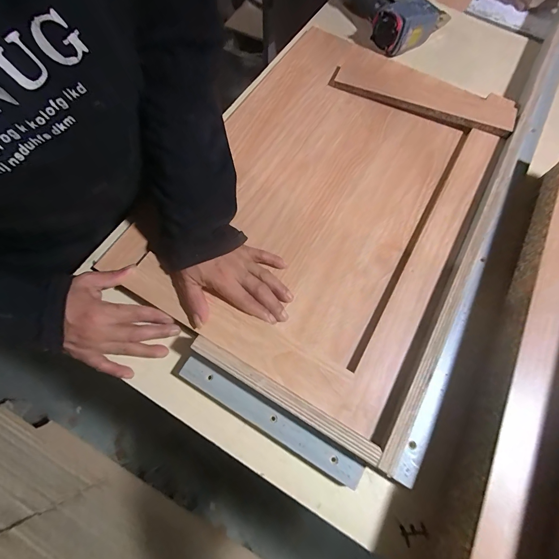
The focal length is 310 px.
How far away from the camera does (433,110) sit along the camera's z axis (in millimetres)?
498

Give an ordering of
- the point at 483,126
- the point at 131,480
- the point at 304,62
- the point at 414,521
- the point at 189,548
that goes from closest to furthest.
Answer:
the point at 414,521, the point at 483,126, the point at 304,62, the point at 189,548, the point at 131,480

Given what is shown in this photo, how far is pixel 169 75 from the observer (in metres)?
0.287

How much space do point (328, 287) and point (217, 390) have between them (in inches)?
7.25

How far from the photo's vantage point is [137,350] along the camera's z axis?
36.1cm

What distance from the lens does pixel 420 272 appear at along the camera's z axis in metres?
0.404

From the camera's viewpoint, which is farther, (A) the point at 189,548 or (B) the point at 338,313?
(A) the point at 189,548

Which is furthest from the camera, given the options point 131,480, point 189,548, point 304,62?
point 131,480

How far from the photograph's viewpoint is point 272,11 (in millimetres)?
921

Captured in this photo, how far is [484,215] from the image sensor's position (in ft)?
1.398

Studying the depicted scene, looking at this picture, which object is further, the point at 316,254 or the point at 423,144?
the point at 423,144

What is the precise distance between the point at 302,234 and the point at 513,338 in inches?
10.99

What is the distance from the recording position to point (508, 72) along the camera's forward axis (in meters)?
0.572

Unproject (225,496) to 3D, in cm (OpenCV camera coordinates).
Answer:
(-17.2, 68.4, 98.1)

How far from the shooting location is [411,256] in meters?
0.414

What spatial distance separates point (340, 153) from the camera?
49.4 centimetres

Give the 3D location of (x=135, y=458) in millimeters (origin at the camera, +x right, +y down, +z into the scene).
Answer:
(-468, 581, 1005)

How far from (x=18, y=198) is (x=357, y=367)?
37.2 cm

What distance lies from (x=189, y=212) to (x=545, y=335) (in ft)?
1.353

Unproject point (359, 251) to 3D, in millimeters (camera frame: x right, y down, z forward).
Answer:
(110, -39, 428)

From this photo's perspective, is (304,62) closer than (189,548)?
Yes

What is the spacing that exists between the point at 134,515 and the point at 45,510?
0.735ft

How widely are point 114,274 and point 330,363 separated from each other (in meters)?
0.276
